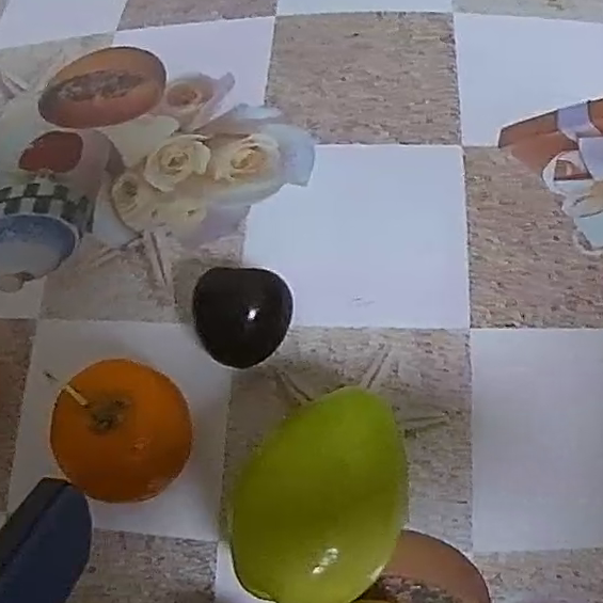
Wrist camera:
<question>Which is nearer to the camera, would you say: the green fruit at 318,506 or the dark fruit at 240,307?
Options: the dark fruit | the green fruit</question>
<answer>the green fruit</answer>
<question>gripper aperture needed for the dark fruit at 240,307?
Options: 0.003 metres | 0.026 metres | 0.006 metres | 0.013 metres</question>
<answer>0.026 metres</answer>
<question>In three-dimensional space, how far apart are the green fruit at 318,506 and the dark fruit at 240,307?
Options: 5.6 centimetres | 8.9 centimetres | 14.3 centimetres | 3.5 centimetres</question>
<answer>5.6 centimetres</answer>
